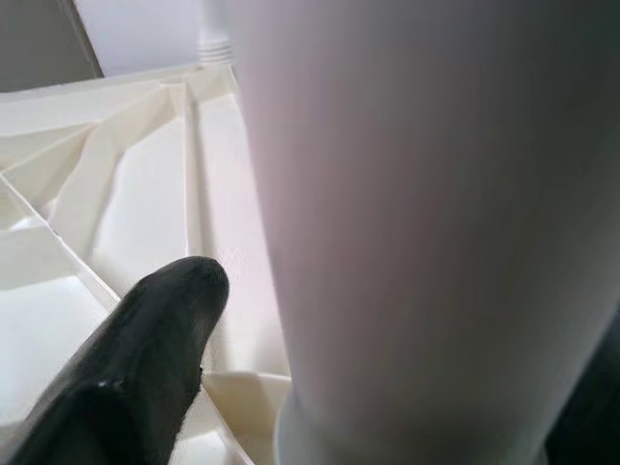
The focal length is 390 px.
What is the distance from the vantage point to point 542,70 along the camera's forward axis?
0.115 ft

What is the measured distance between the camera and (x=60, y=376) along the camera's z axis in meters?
0.064

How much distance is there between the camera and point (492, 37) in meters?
0.035

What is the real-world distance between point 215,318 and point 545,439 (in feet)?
0.216

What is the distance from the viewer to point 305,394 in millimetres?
70

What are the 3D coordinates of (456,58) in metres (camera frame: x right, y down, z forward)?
(0.014, -0.016, 0.036)

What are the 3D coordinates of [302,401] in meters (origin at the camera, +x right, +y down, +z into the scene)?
(-0.001, 0.032, 0.071)

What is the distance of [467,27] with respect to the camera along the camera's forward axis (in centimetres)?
3.5

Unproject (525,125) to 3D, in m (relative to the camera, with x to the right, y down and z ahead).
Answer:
(0.020, -0.010, 0.037)

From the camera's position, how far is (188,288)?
0.262 feet

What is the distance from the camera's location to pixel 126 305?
7.1 cm

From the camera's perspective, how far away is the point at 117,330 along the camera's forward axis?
0.204 feet

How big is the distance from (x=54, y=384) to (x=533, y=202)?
73 mm

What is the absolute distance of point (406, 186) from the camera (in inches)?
1.67
